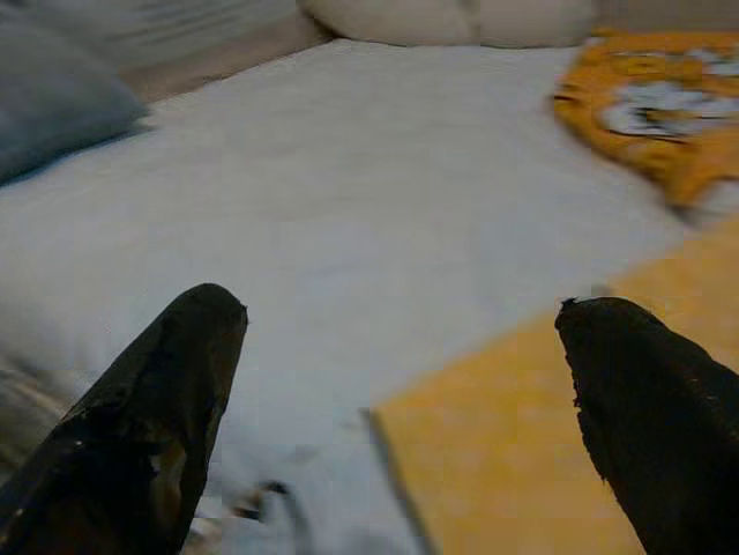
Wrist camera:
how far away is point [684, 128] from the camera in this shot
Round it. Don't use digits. Fifty-three centimetres.
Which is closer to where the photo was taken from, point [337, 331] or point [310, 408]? Point [310, 408].
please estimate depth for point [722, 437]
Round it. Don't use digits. Six centimetres.
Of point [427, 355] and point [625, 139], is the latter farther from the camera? Yep.
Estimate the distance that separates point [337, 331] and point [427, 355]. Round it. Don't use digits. Eight centimetres.
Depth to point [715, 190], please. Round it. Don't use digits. Forty-four centimetres.
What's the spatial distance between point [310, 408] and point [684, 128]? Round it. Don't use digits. Fifty-two centimetres.
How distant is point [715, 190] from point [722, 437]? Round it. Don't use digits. Forty-nine centimetres.
